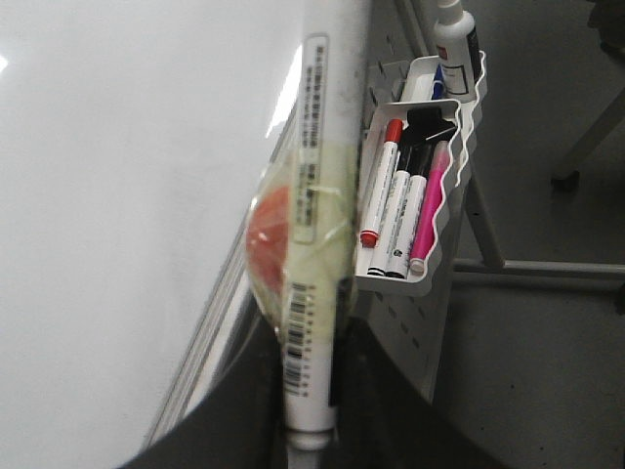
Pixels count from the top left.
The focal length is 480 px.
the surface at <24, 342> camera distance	8.0 in.
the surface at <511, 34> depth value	57.7 in.
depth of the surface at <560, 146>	47.7 in.
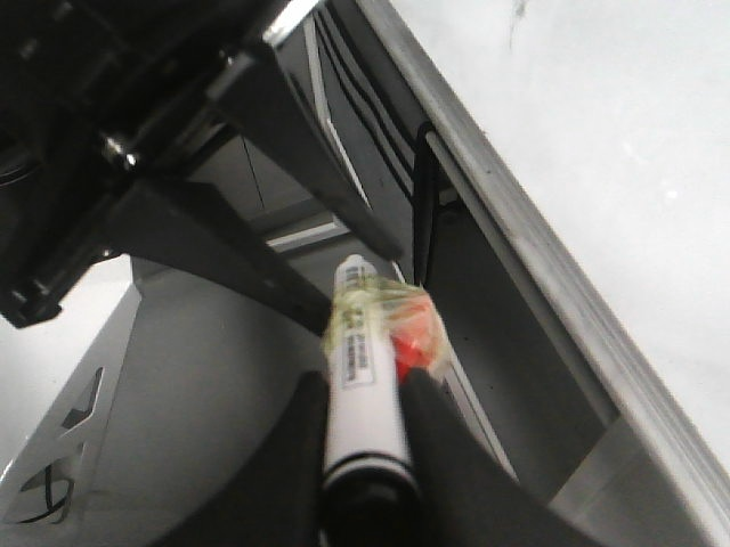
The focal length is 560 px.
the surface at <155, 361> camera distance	49.6 in.
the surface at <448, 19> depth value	13.7 in.
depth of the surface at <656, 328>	8.8 in.
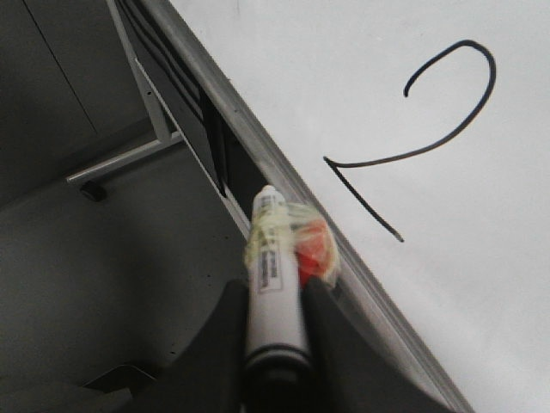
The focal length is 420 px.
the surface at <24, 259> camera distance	47.0 in.
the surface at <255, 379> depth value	3.1 in.
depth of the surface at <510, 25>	7.5 in.
